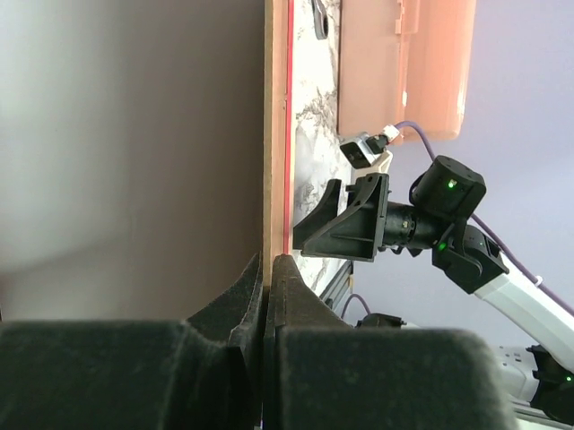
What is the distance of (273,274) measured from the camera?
4.55 inches

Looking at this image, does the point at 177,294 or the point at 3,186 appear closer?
the point at 3,186

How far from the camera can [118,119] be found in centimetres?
19.6

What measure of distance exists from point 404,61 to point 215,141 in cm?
43.7

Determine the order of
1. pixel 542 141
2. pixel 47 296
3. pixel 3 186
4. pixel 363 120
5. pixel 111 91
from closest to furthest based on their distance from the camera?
pixel 3 186 < pixel 47 296 < pixel 111 91 < pixel 363 120 < pixel 542 141

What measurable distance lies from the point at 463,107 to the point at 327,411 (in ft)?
2.188

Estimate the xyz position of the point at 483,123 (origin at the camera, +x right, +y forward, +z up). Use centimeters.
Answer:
(41.4, 74.1, 20.5)

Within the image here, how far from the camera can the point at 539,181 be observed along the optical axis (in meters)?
0.727

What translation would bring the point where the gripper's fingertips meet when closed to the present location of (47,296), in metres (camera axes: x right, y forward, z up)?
(-0.110, 0.017, -0.018)

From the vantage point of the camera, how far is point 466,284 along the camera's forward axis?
0.451 metres

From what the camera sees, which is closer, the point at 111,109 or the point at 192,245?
the point at 111,109

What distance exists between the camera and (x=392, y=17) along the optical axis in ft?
1.871

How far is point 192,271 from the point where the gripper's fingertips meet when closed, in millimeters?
145

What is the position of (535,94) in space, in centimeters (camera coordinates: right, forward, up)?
(49.7, 70.0, 25.2)

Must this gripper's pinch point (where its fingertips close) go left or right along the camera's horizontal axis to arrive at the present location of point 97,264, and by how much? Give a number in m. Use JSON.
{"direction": "left", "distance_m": 0.099}

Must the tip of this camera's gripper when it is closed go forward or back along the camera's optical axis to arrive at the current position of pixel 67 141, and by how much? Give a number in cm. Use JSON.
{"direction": "forward", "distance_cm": 2.0}

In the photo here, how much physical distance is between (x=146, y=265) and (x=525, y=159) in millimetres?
787

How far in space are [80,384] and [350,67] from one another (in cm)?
67.0

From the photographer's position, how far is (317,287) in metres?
0.629

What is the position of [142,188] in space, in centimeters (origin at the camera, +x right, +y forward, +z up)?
(-9.1, 21.7, 1.9)

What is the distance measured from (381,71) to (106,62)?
1.689ft

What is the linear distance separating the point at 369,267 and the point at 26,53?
0.837m

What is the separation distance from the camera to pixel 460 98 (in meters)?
0.581

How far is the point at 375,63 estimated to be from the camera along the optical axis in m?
0.600

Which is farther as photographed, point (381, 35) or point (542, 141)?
point (542, 141)

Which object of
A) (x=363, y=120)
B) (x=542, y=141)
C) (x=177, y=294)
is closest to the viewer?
(x=177, y=294)

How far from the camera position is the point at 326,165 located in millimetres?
615
